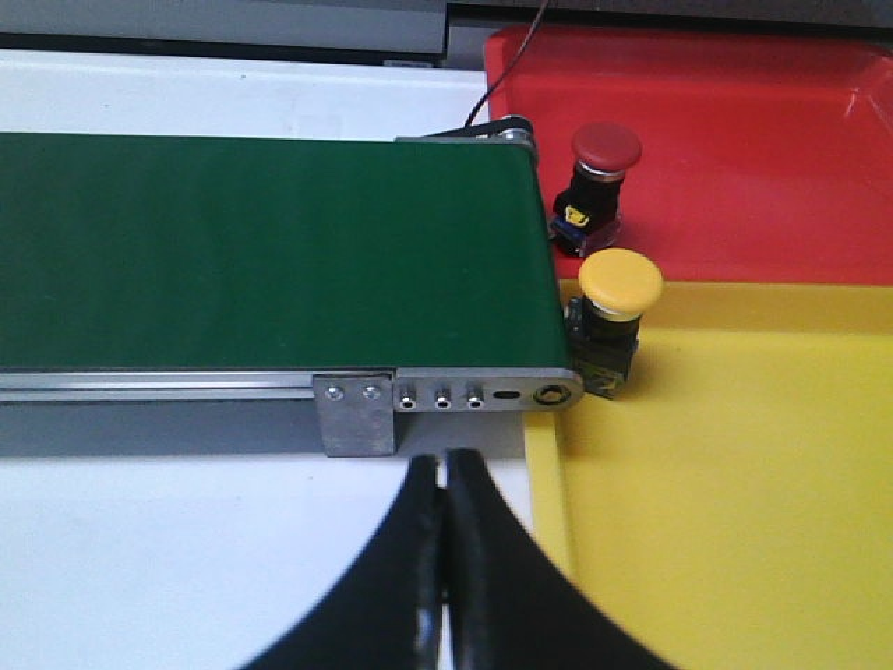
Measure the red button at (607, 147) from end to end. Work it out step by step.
Actual size ≈ 3.7 cm
Endpoints: (572, 147), (641, 147)
Size in pixels = 641 − 572 = 69 px
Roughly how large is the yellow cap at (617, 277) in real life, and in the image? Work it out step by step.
Actual size ≈ 3.6 cm
Endpoints: (591, 255), (649, 305)
Size in pixels = √((649 − 591)² + (305 − 255)²) = 77 px
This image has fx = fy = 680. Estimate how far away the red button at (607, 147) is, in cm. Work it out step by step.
Depth = focal length × actual size / size in pixels = 680 × 3.7 / 69 = 36.5 cm
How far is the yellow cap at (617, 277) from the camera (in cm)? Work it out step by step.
Depth = focal length × actual size / size in pixels = 680 × 3.6 / 77 = 31.8 cm
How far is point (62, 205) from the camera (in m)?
0.331
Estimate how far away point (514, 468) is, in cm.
33.7
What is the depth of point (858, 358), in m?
0.386
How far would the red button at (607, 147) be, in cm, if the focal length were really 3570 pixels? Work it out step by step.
Depth = focal length × actual size / size in pixels = 3570 × 3.7 / 69 = 191.4 cm
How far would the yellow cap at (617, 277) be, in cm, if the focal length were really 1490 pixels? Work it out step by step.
Depth = focal length × actual size / size in pixels = 1490 × 3.6 / 77 = 69.7 cm
